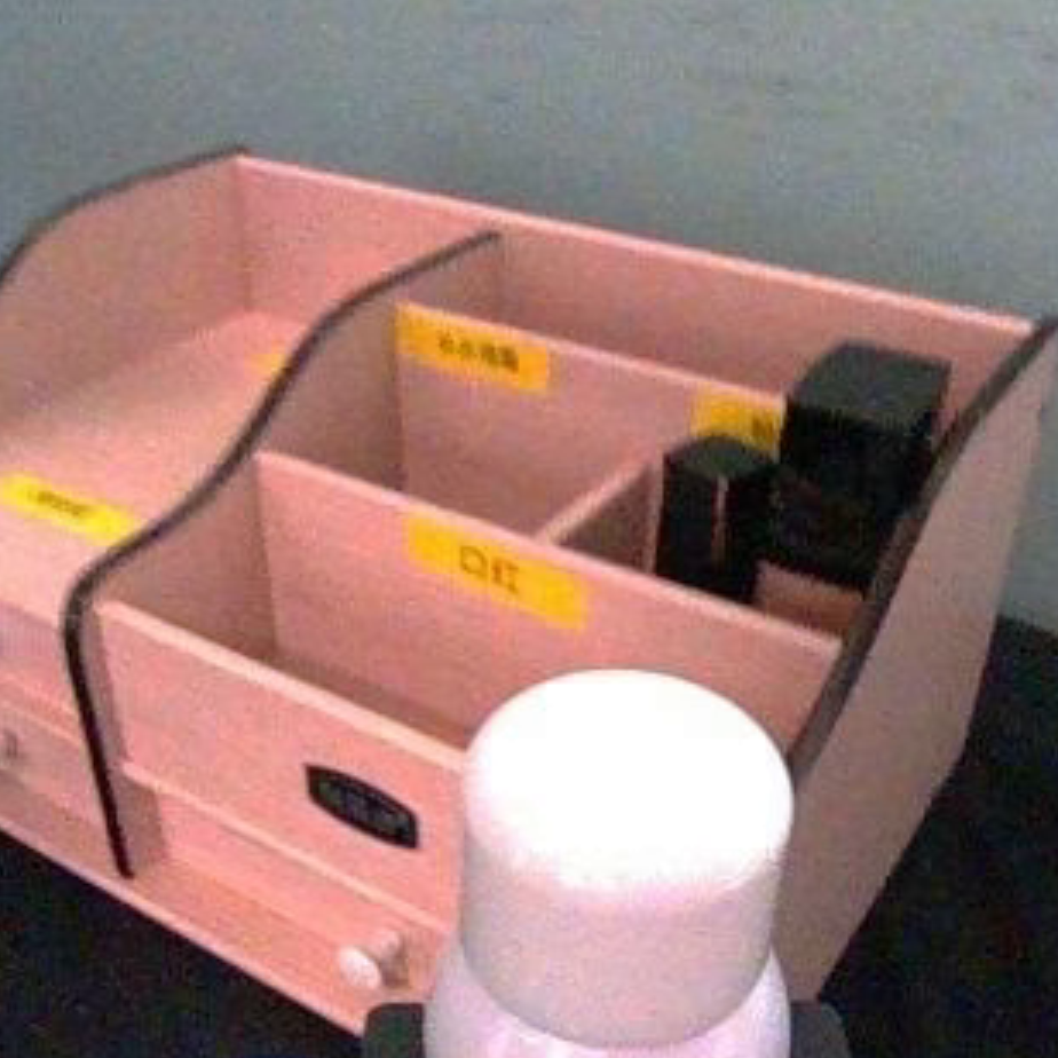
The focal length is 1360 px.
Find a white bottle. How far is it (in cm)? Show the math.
Position in the image: (609, 1015)
Edge pixels: (427, 1008), (784, 1013)
Span in pixels = √((784 − 427)² + (1013 − 1008)²) = 357 px
True span ≈ 3.8 cm
Distance from the camera = focal length × true span ÷ span in pixels = 1360 × 3.8 ÷ 357 = 14.5 cm
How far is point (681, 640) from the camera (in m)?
0.291
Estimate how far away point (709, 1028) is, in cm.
13.8
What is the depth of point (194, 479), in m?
0.377
